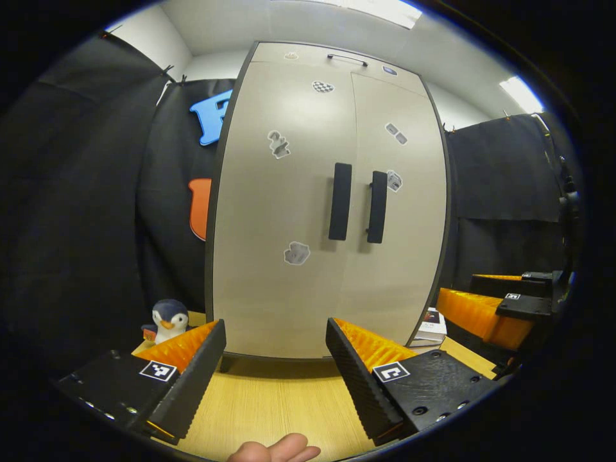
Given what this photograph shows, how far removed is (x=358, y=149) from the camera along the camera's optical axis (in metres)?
0.360

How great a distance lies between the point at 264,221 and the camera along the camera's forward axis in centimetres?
33.8

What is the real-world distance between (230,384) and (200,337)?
1.451ft

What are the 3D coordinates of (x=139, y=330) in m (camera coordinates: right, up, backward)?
(-0.719, -0.501, -0.565)

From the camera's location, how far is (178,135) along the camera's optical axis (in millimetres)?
703

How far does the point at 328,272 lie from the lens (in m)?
0.373

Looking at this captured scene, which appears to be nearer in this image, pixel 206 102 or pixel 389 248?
pixel 389 248

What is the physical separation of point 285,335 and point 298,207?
29.4cm

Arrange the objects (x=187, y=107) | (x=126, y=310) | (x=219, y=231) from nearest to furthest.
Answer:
(x=219, y=231) → (x=126, y=310) → (x=187, y=107)

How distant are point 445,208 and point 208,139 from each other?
0.932 meters

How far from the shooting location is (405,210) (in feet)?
1.295

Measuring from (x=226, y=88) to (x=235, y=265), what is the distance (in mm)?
1031

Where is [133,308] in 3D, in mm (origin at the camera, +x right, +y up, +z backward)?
(-714, -370, -560)

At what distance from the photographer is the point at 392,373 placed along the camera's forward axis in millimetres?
65

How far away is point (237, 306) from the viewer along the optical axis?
34.8cm

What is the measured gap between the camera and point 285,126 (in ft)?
1.079

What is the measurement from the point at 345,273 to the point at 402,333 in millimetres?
289

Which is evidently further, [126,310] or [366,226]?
[126,310]

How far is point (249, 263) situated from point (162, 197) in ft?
2.155

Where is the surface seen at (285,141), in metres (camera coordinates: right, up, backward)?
(-0.035, 0.181, -0.332)

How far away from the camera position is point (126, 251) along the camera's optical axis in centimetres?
56.3

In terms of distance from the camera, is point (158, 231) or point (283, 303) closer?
point (283, 303)

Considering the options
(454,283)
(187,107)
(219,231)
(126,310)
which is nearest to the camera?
(219,231)
